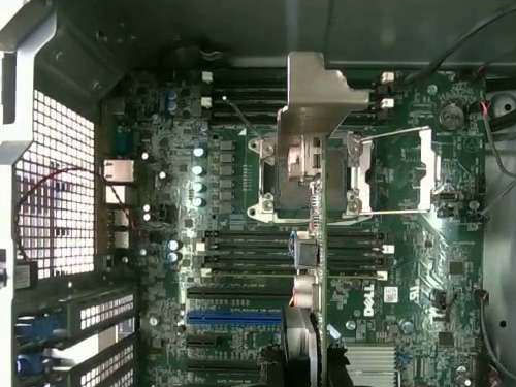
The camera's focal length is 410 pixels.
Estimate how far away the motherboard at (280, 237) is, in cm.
33.8
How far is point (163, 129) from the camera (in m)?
0.339
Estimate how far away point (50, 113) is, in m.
0.243
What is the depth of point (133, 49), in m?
0.300
